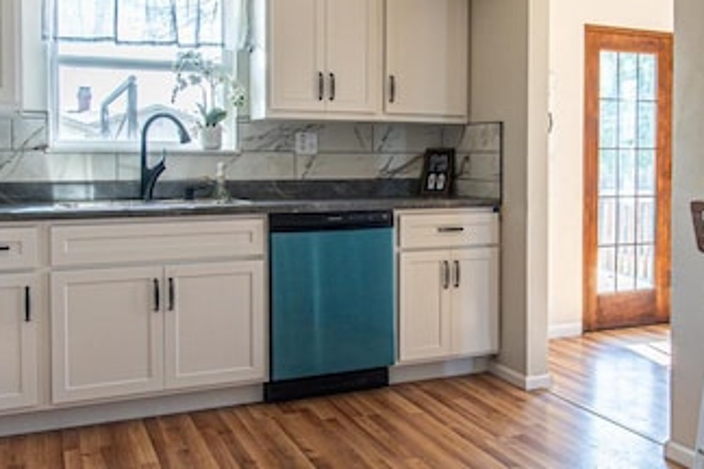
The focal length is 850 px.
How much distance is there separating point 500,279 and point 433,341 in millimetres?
501

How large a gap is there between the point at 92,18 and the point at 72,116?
0.48m

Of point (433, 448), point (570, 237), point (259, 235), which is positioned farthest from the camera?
point (570, 237)

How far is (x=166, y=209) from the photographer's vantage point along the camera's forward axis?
380 cm

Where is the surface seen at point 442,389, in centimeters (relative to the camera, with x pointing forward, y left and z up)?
(425, -46, -79)

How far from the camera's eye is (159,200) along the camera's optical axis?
14.2ft

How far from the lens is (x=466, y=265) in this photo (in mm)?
4404

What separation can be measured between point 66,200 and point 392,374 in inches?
70.2

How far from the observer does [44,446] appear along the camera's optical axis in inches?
140

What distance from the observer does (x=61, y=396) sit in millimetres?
3675

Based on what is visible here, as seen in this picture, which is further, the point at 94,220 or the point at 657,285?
the point at 657,285

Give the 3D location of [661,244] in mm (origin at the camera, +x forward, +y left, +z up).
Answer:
(5923, -2220, -69)

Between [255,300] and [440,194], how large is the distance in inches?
51.3

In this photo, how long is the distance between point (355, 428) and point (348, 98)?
1722mm

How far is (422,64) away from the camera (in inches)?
180

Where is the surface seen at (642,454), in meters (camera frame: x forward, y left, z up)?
(3.21, -1.13, -0.86)

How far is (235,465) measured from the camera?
3.23 meters

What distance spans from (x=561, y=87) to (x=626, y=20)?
0.71 meters

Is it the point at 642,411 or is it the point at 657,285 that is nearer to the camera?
the point at 642,411

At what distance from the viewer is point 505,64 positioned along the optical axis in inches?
171

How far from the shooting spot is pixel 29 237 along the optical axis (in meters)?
3.61

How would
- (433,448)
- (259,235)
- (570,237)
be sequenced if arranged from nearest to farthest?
(433,448) < (259,235) < (570,237)

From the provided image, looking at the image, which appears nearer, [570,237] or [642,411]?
[642,411]
